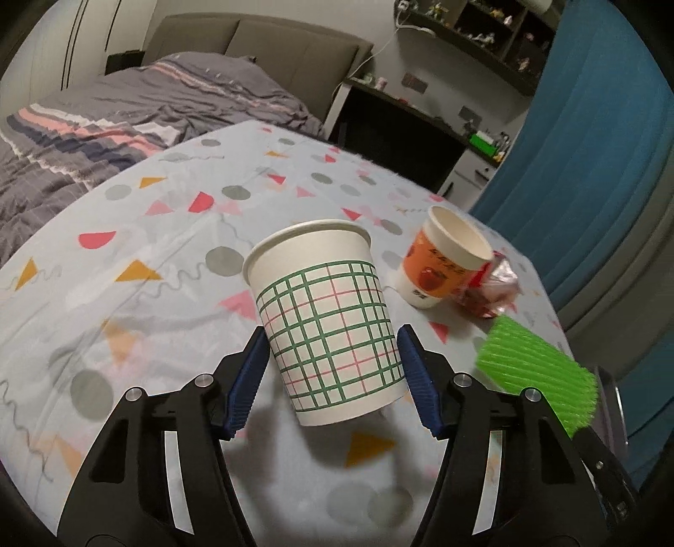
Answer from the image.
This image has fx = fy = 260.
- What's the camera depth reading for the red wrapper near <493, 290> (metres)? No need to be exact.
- 0.23 m
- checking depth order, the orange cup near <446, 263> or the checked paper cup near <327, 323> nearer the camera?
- the checked paper cup
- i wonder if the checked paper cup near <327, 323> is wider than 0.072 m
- no
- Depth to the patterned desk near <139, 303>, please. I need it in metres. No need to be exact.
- 0.13 m
